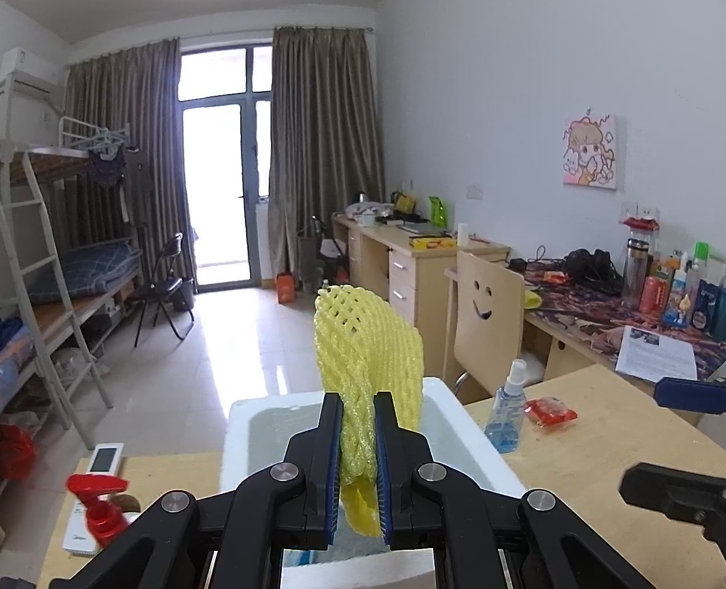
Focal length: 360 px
distance from the point at (x=162, y=195) to the point at (x=52, y=279) (metres): 1.4
the point at (x=52, y=279) z distance from camera (metres): 2.1
depth margin the point at (x=67, y=197) over the point at (x=107, y=358) (metres): 0.5
